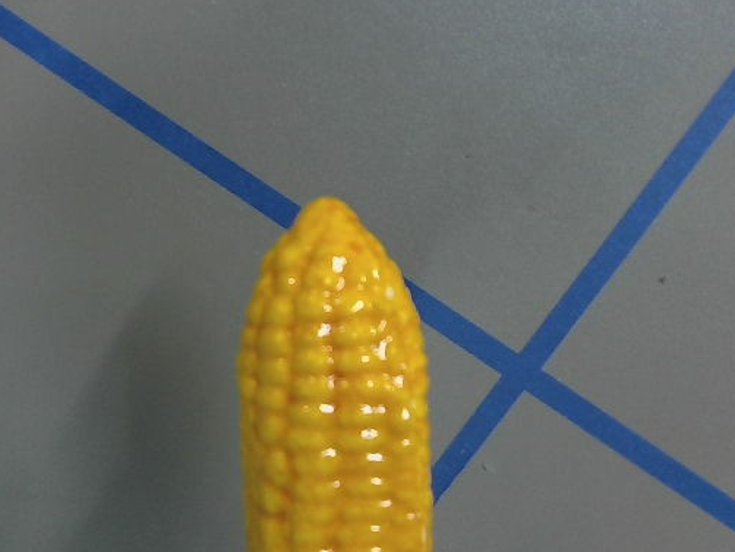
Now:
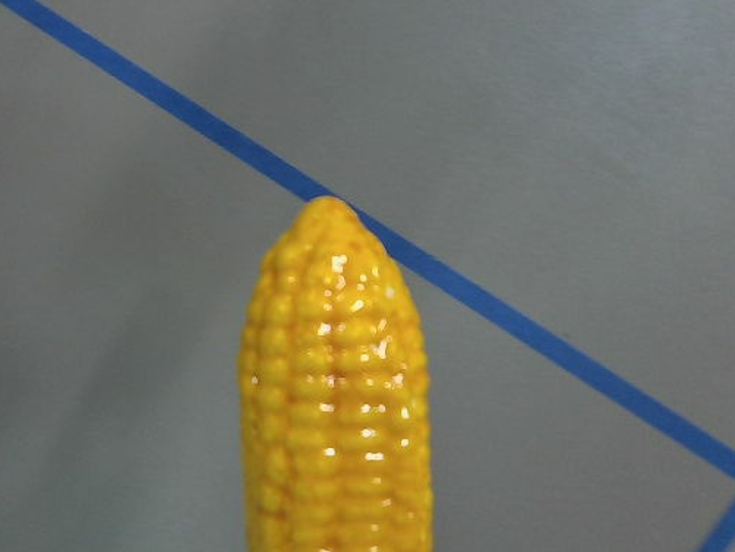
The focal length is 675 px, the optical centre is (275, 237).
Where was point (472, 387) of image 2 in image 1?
[212, 266]
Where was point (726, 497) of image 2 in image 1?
[488, 386]
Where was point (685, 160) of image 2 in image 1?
[449, 1]
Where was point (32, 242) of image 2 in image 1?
out of view
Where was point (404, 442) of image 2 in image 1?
moved
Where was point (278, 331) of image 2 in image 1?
moved
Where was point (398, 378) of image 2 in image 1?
moved
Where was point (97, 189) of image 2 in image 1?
out of view
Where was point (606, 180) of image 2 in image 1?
[360, 26]
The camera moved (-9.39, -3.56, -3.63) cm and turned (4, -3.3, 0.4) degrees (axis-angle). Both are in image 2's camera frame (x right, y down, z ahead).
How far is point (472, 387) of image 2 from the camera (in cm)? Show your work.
In image 1: (212, 266)
Lens distortion: small
Without the rotation = (212, 266) rotated by (-4, 3.3, -0.4) degrees = (251, 314)
Shift in x = 251 - 472 = -221 px
Pixels from centre = 251 - 275 = -24 px
Depth = (focal length · move right - pixels from centre · move ahead) / shift = (675 · (-9.39) - (-24) · (-3.63)) / (-221) = (-6338.25 - 87.12) / (-221) = -6425.37 / (-221) = 29.1 cm
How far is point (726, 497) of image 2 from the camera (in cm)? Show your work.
In image 1: (488, 386)
Lens distortion: small
Without the rotation = (488, 386) rotated by (-4, 3.3, -0.4) degrees = (537, 438)
Shift in x = 537 - 726 = -189 px
Pixels from centre = 537 - 275 = 262 px
Depth = (focal length · move right - pixels from centre · move ahead) / shift = (675 · (-9.39) - 262 · (-3.63)) / (-189) = (-6338.25 - (-951.06)) / (-189) = -5387.19 / (-189) = 28.5 cm
